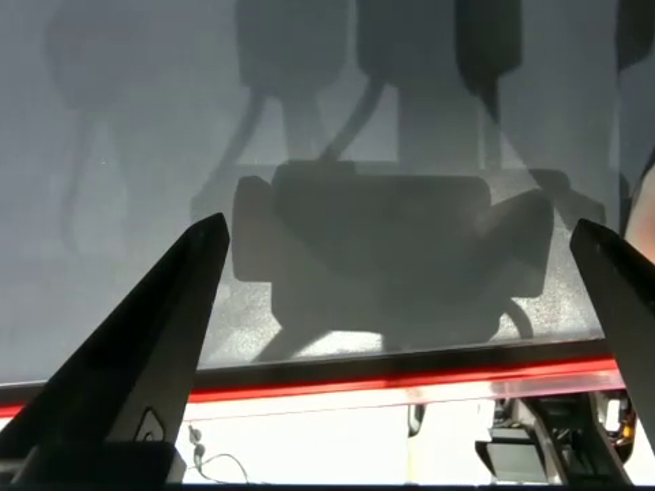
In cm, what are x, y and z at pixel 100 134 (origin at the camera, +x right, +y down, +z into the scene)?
(-7.2, -3.5, 15.0)

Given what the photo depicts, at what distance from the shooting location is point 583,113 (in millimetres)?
130

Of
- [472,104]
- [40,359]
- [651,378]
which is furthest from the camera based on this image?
[40,359]

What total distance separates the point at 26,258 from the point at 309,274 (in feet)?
0.31

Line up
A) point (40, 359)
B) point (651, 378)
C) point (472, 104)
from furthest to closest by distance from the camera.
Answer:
point (40, 359) > point (472, 104) > point (651, 378)

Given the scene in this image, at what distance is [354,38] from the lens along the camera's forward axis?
13.4 centimetres

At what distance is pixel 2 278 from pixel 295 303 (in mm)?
100

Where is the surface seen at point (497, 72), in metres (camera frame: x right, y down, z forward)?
(0.051, -0.052, 0.131)

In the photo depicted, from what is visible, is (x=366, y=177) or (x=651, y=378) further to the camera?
(x=366, y=177)

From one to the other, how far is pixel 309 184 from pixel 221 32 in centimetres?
5.3

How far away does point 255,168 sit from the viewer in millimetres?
144

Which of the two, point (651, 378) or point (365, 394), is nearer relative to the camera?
point (651, 378)

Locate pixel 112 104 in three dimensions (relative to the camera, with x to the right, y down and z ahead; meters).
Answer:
(-0.067, -0.044, 0.148)

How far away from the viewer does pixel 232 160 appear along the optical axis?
14.5 centimetres

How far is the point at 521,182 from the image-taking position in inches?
5.36

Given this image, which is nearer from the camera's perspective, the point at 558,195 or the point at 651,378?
the point at 651,378

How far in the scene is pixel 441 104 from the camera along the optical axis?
0.13 metres

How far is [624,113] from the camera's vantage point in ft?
0.42

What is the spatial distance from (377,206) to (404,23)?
2.15 inches

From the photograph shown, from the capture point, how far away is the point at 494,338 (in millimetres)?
147

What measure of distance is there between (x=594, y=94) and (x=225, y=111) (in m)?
0.11

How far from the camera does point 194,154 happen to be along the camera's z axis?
5.77 inches
